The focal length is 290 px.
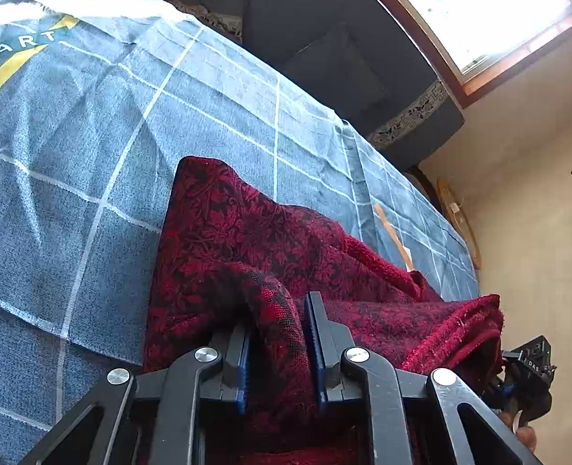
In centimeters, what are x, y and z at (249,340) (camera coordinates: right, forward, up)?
(-1.2, 8.9, -3.5)

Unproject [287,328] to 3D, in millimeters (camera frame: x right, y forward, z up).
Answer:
(1, 88, -30)

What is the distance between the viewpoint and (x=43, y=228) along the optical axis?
0.366ft

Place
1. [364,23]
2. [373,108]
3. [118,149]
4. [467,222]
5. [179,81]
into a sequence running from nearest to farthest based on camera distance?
[118,149] < [179,81] < [364,23] < [373,108] < [467,222]

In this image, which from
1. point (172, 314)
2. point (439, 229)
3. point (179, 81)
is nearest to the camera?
point (172, 314)

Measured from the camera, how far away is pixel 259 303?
3.65 inches

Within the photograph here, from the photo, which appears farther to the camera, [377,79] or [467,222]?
[467,222]

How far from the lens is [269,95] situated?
1.069 ft

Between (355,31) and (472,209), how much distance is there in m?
1.473

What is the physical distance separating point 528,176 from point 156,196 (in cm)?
214.3

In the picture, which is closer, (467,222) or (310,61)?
(310,61)

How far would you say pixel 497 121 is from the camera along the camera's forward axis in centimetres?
133.2

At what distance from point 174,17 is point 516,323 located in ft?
6.181

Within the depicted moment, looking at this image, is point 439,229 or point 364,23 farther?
point 364,23

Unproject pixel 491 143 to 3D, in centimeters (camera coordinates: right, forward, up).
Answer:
(131.7, 145.3, 55.9)

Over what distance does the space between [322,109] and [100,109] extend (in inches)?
12.92

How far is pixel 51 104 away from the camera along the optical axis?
0.133 m

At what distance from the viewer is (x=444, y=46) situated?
118.2cm

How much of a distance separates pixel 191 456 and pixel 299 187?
262mm

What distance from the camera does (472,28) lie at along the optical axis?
3.465 feet

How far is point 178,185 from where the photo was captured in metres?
0.143

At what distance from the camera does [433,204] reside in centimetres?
120.8

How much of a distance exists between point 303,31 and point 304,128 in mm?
843
